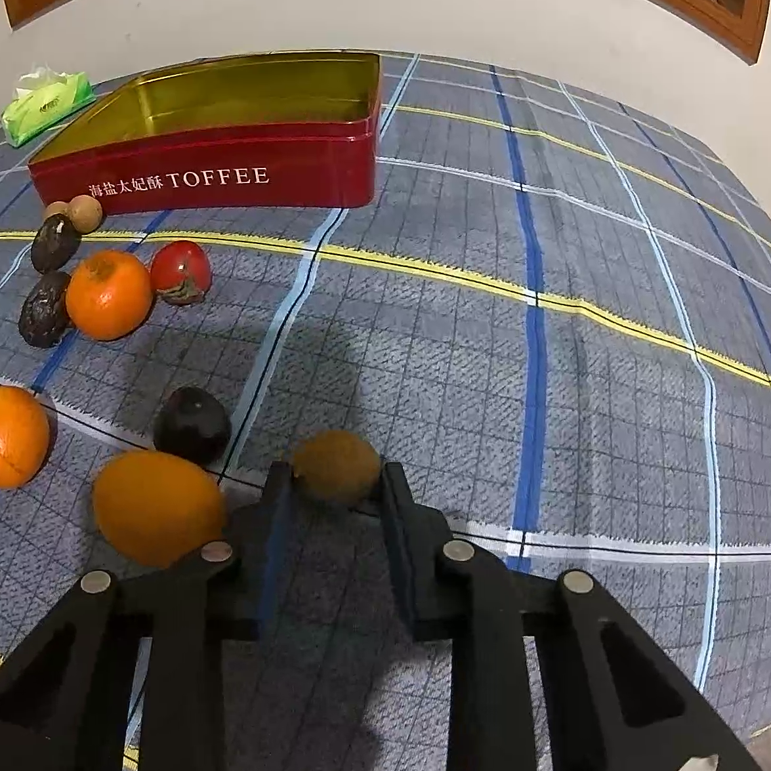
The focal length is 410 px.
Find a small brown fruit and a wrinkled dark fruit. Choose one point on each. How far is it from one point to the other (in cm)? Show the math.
Small brown fruit: at (335, 466), depth: about 11.1 cm
Wrinkled dark fruit: at (43, 318), depth: about 14.6 cm
Difference across the image: about 14.0 cm
Depth difference = 14.6 - 11.1 = 3.5 cm
Distance = sqrt(difference across the image^2 + depth difference^2) = sqrt(14.0^2 + 3.5^2) = 14.4 cm
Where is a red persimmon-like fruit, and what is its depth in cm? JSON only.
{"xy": [179, 271], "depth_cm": 15.7}
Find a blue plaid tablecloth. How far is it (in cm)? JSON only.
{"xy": [600, 333], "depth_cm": 15.9}
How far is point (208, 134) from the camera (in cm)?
17.4
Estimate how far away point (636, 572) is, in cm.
10.3
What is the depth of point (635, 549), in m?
0.11
